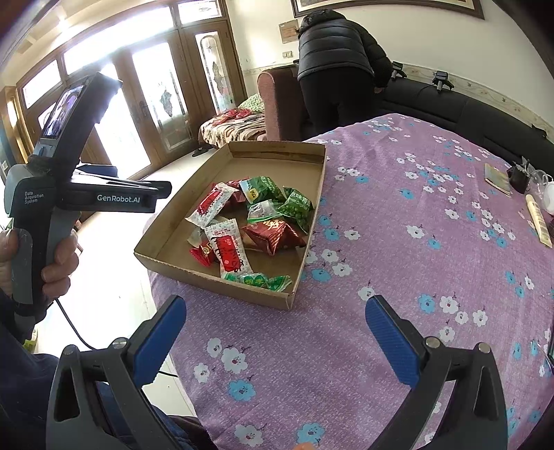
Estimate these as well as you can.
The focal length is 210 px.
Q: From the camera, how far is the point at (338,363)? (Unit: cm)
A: Approximately 15.5 centimeters
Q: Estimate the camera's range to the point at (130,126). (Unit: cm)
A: Approximately 211.0 centimeters
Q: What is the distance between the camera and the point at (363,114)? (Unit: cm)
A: Approximately 84.4 centimeters
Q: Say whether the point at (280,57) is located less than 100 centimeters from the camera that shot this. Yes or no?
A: No
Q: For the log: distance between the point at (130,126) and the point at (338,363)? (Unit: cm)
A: Approximately 321.9 centimeters
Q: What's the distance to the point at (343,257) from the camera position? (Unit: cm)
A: Approximately 23.7 centimeters
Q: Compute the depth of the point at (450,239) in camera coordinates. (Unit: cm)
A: Approximately 22.0 centimeters
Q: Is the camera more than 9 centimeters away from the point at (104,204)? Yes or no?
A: Yes
